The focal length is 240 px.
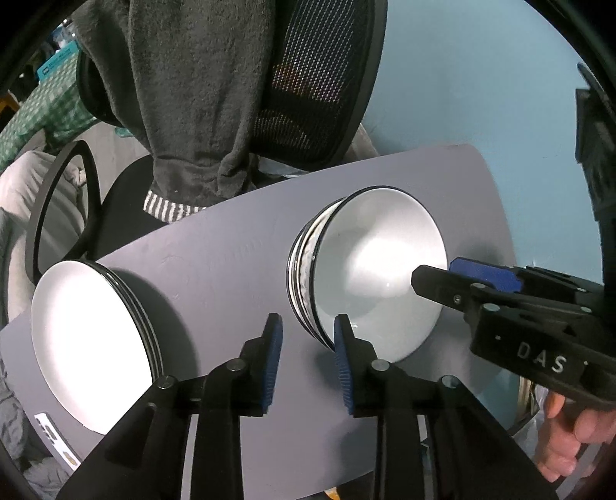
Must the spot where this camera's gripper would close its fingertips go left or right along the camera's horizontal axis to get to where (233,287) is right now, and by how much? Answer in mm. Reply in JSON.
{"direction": "left", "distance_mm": 60}

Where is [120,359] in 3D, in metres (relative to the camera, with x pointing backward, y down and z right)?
(-0.155, 0.093, -0.172)

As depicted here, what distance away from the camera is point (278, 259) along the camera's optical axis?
0.647 ft

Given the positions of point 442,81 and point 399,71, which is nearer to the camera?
point 442,81

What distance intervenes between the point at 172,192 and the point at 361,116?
12.82 inches

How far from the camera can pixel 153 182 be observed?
353 millimetres

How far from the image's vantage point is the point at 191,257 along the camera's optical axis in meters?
0.183

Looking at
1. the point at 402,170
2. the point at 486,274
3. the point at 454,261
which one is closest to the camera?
the point at 486,274

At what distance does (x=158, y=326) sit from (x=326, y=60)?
0.942 ft

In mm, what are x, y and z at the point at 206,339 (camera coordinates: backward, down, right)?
(-180, 68, -84)

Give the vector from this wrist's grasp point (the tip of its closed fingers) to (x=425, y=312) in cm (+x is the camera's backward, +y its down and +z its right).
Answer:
(-0.6, -0.1, 7.7)

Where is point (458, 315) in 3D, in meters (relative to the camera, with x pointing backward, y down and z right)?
(-0.233, 0.066, 0.179)

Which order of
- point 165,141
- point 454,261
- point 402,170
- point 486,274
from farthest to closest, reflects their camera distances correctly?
point 165,141
point 402,170
point 454,261
point 486,274

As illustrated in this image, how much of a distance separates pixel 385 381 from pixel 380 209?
0.342 ft

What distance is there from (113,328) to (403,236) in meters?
0.251

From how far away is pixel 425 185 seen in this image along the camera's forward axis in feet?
0.769

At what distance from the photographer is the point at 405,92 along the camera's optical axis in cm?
33.6

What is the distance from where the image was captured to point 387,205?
0.137 metres

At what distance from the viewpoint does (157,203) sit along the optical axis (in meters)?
0.349

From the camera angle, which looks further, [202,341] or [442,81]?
[442,81]

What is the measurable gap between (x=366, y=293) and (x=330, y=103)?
0.613 feet

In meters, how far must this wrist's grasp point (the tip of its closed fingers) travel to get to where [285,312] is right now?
0.067

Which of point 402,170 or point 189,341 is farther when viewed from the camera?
point 402,170

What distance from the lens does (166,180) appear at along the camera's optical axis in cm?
34.7

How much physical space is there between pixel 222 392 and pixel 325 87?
0.252m

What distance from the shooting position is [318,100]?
0.687ft

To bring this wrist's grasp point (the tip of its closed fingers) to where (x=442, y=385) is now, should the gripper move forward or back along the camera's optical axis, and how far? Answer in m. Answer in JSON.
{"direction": "back", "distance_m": 0.070}
